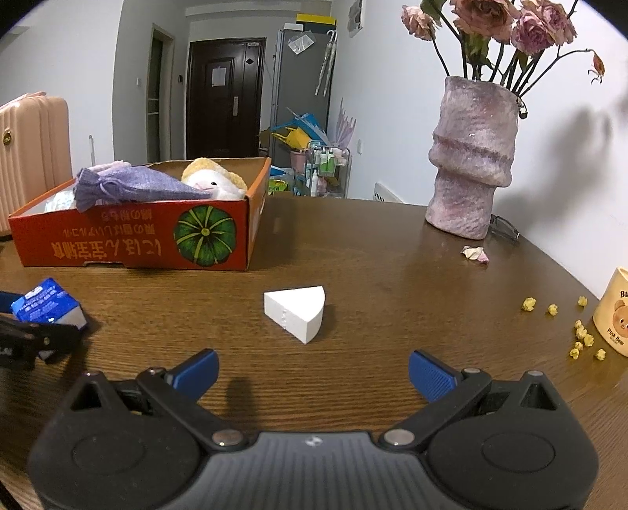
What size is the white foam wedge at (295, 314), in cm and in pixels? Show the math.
Physical span ≈ 3.7 cm
Edges: (293, 289), (299, 340)
Apparent span = sqrt((299 - 293)^2 + (340 - 289)^2) = 51 px
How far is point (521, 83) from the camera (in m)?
0.274
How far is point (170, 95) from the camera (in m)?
2.958
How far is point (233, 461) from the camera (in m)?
0.048
